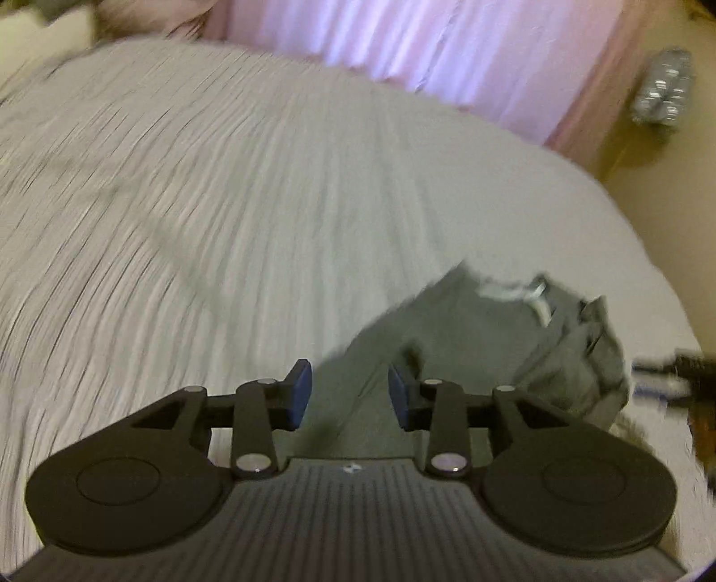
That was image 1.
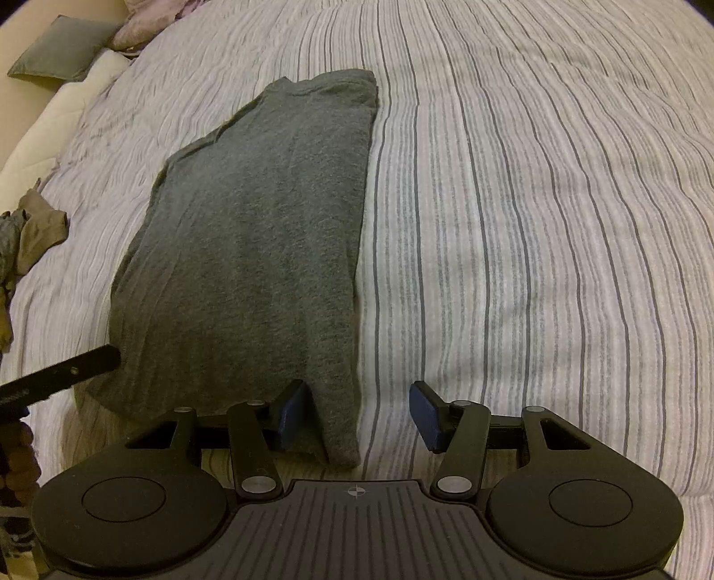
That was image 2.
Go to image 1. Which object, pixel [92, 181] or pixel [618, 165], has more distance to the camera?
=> Pixel [618, 165]
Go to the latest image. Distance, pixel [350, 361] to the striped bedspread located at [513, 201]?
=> ~101mm
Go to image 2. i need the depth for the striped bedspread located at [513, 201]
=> ~132mm
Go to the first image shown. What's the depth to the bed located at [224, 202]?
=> ~304mm
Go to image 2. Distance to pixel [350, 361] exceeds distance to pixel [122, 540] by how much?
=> ~106mm
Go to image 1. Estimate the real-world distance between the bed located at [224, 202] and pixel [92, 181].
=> ~150mm
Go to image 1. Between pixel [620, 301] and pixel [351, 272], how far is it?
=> ~524mm
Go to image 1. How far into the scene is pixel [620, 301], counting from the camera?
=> ~478mm
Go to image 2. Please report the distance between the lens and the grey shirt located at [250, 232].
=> ~175mm
